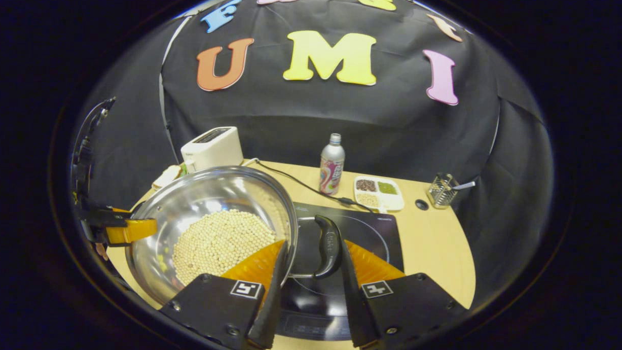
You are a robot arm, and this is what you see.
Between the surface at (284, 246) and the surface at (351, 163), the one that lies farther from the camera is the surface at (351, 163).
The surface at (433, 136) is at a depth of 22 inches.
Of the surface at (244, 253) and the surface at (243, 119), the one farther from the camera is the surface at (243, 119).
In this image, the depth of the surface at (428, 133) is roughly 22 inches.
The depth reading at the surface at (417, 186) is 21 inches.
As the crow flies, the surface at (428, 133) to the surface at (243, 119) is 33 inches.
